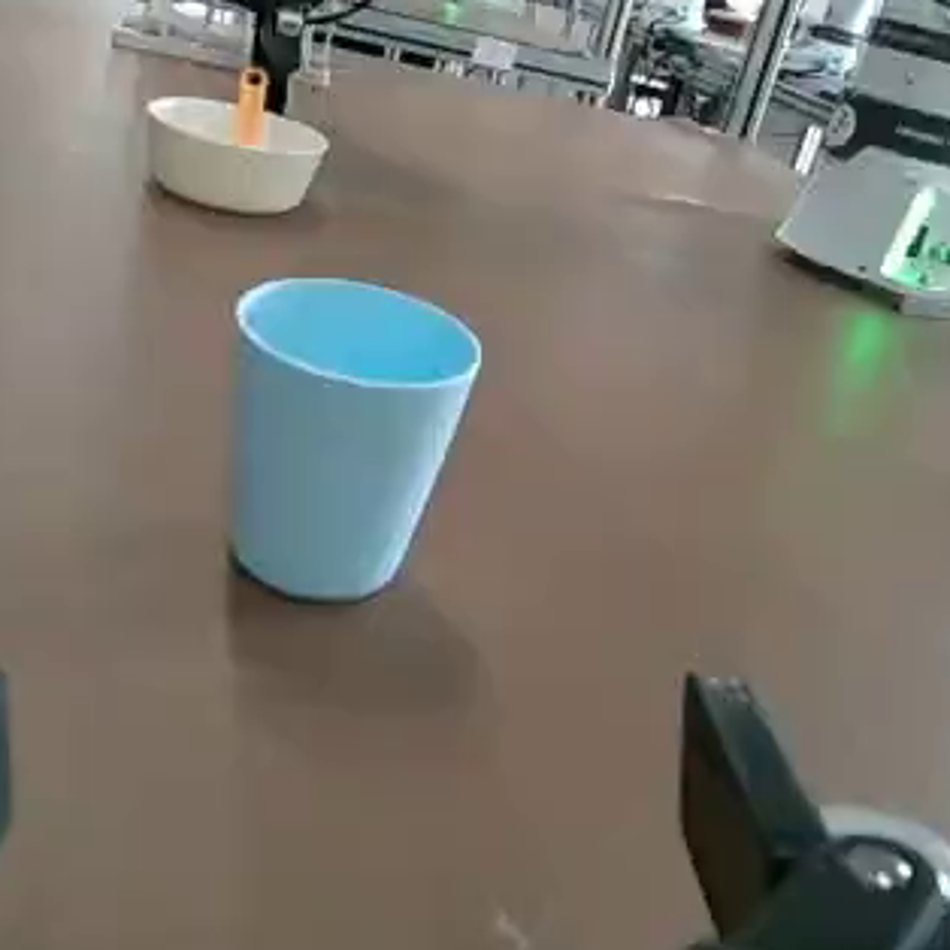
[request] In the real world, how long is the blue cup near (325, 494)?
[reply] 10.5 cm
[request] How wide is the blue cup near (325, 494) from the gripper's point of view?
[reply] 6.5 cm
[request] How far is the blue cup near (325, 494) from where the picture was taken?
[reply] 35.2 cm
